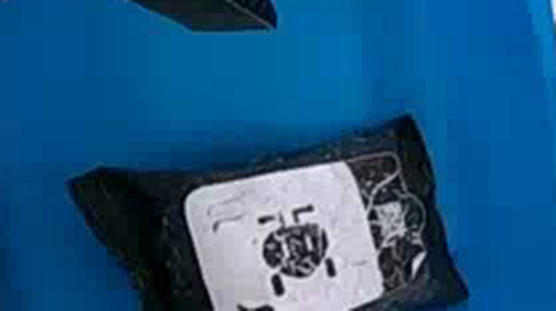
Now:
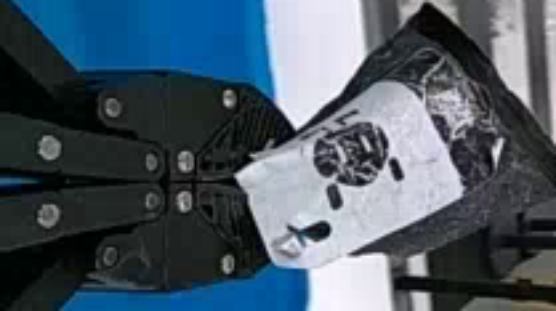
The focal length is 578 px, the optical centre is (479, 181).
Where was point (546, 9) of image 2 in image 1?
out of view
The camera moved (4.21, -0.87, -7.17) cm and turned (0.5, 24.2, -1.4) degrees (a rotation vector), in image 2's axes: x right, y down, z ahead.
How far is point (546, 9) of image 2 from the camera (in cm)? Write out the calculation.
Match in image 1: out of view, so can't triangulate
Estimated depth ≈ 316.2 cm
